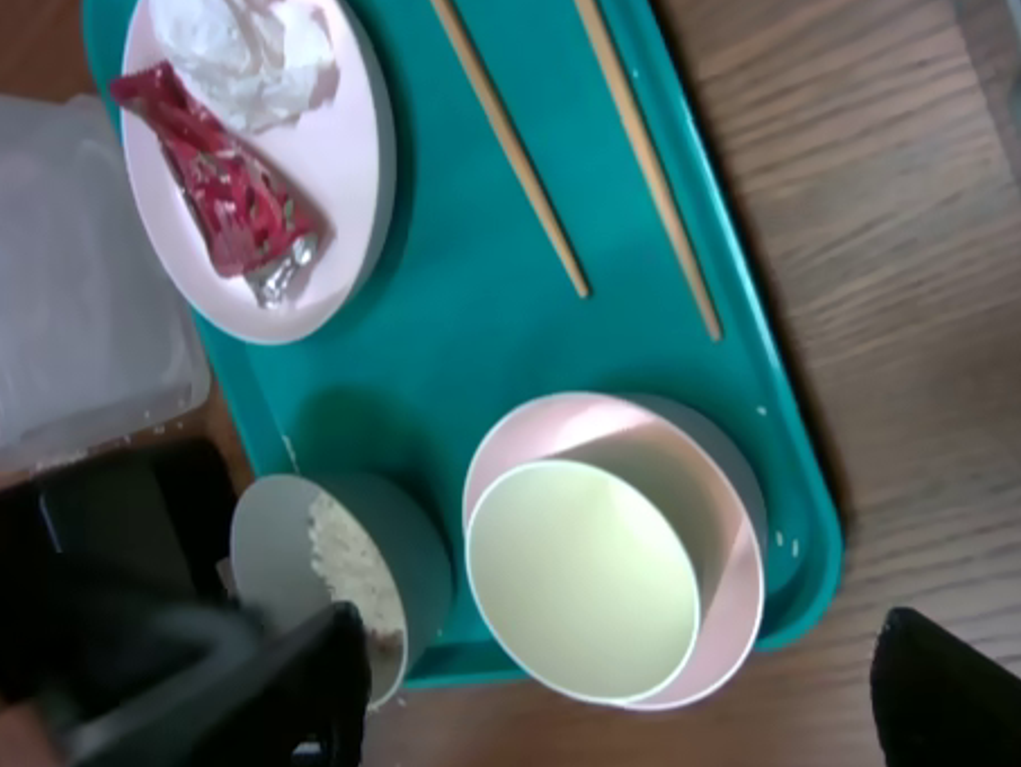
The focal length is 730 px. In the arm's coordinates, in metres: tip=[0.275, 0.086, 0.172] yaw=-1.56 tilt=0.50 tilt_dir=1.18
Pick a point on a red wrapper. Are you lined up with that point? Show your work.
Red wrapper: at (251, 219)
Where the gripper would land: (857, 370)
Gap right in the picture: about -0.280 m
Gap up in the picture: about 0.047 m
Picture right, in the arm's axes = (cos(yaw), sin(yaw)) = (cos(-1.56), sin(-1.56)) = (0.011, -1.000)
Picture up, in the arm's axes = (-sin(yaw), cos(yaw)) = (1.000, 0.011)
Move = gap right * picture right + gap up * picture up = -0.280 * (0.011, -1.000) + 0.047 * (1.000, 0.011) = (0.044, 0.281) m
New position = tip + move = (0.275, 0.086) + (0.044, 0.281) = (0.319, 0.367) m
Distance to move = sqrt(0.044^2 + 0.281^2) = 0.284 m
Lined up (within 0.02 m)? 0.284 >= 0.02, so no
